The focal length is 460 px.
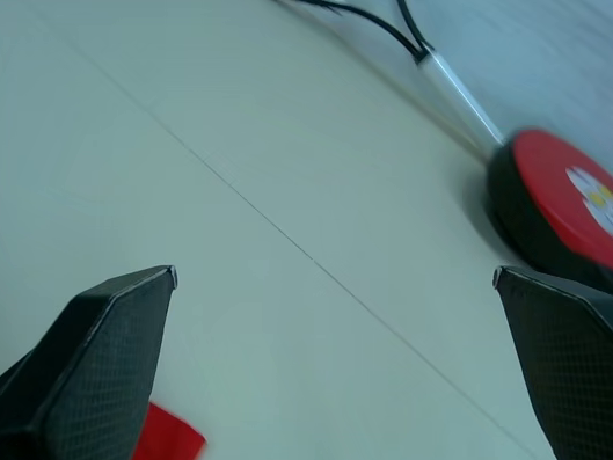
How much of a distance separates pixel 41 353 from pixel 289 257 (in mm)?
251

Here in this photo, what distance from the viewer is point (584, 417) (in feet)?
0.222

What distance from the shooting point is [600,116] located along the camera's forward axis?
52.6 centimetres

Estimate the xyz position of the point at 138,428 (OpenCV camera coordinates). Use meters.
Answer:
(-0.030, 0.036, 0.082)

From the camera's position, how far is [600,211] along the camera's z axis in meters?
0.441

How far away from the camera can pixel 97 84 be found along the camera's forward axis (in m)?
0.349

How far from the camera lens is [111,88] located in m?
0.352

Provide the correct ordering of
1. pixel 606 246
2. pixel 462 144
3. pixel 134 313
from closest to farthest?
pixel 134 313 → pixel 606 246 → pixel 462 144

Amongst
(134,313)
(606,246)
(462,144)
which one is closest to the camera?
(134,313)

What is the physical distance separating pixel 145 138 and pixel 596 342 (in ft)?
1.053

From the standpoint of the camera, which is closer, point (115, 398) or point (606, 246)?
point (115, 398)

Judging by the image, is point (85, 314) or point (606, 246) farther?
point (606, 246)

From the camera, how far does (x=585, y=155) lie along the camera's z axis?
507mm

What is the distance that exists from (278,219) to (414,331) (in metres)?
0.124

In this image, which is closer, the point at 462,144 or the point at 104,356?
the point at 104,356

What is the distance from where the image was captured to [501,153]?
48.2cm

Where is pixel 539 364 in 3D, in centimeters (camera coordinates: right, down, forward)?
(4.2, 2.4, 8.2)

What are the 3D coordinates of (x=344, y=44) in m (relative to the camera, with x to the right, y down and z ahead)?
(0.051, -0.247, 0.611)

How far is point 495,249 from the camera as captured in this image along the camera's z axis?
0.447m

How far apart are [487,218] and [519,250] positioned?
1.83 inches

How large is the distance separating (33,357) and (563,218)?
446mm

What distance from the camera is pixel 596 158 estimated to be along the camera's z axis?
54.2 cm

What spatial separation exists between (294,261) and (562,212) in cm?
26.8
